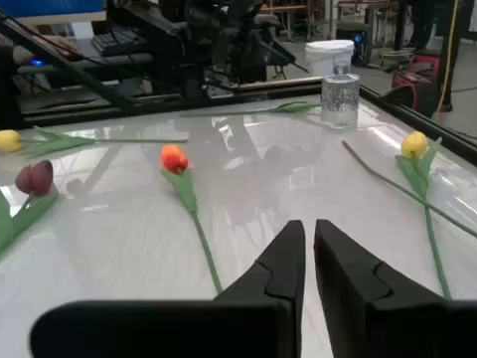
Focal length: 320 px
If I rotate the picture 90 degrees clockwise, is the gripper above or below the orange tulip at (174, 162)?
Below
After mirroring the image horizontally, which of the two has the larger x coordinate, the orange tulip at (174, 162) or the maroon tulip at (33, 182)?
The maroon tulip
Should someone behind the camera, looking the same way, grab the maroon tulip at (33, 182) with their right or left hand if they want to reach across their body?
Right
